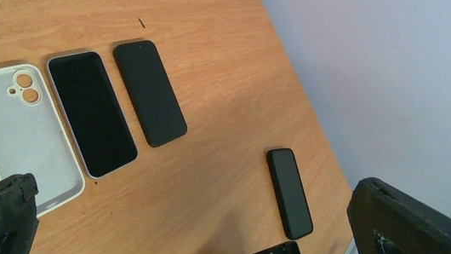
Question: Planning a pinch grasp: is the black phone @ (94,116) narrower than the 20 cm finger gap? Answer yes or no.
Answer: Yes.

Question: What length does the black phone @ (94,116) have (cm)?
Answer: 14.4 cm.

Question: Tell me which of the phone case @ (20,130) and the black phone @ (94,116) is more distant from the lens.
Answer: The black phone.

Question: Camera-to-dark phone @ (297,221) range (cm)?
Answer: 56.2 cm.

